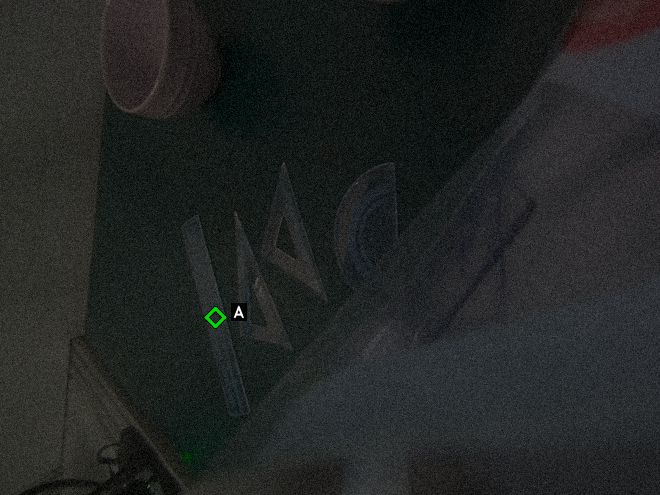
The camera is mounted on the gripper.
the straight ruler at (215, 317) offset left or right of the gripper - Left 17.8 cm
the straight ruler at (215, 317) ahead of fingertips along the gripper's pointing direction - 17.9 cm
